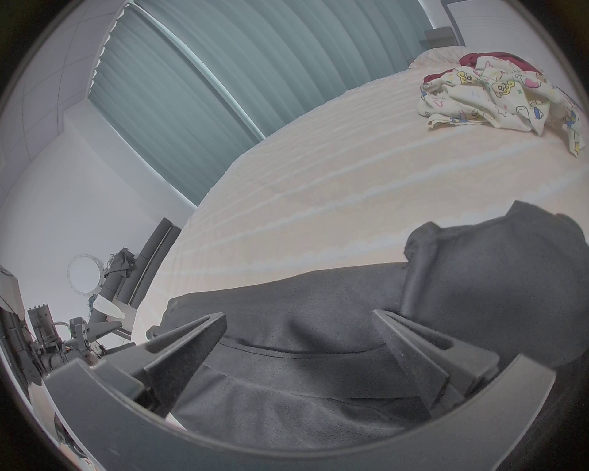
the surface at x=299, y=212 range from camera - 24.4 cm
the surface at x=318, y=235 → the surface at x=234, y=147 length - 170.7 cm
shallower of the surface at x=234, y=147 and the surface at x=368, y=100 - the surface at x=368, y=100
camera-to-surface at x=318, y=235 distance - 19.4 cm
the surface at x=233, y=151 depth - 150.3 cm
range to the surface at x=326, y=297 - 13.4 cm
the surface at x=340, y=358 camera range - 9.7 cm
